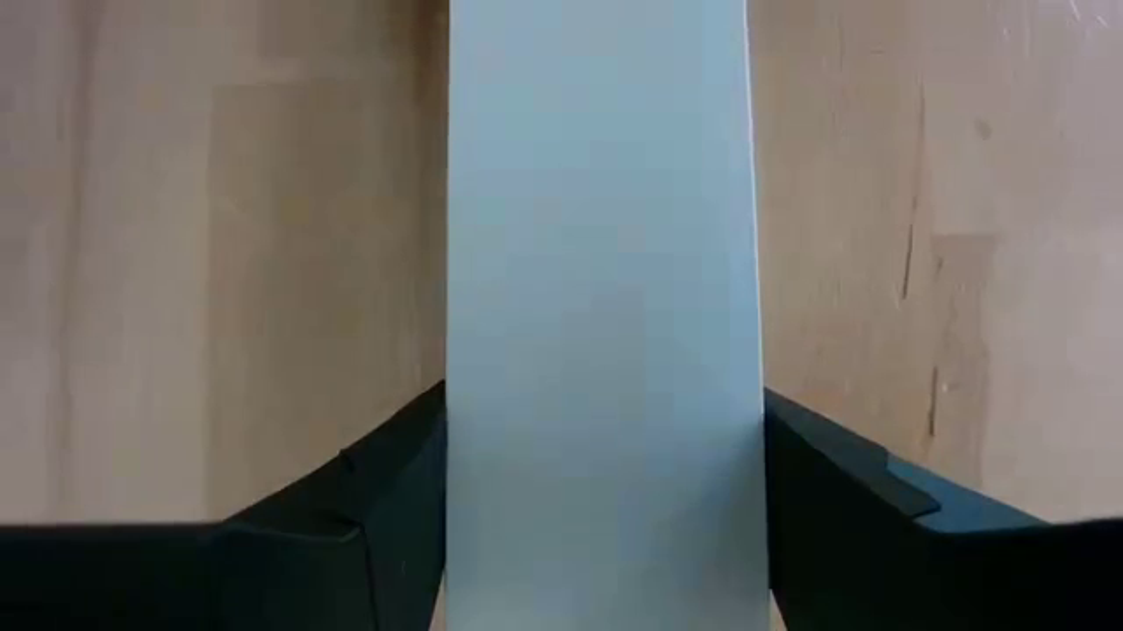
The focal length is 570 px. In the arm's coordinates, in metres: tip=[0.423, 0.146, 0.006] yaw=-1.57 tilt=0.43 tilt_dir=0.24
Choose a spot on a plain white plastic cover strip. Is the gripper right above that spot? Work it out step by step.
Plain white plastic cover strip: pixel (606, 426)
Where the gripper would land: (615, 413)
Gap right in the image: about -0.001 m
Gap up in the image: about 0.000 m
Image right, in the arm's axes = (cos(yaw), sin(yaw)) = (cos(-1.57), sin(-1.57)) = (0.001, -1.000)
Image up, in the arm's axes = (-sin(yaw), cos(yaw)) = (1.000, 0.001)
Move = gap right * image right + gap up * image up = -0.001 * (0.001, -1.000) + 0.000 * (1.000, 0.001) = (0.000, 0.001) m
Target = tip + move = (0.423, 0.146) + (0.000, 0.001) = (0.423, 0.147) m
Length of the move = sqrt(0.000^2 + 0.001^2) = 0.001 m
Lined up (within 0.02 m)? 0.001 < 0.02, so yes
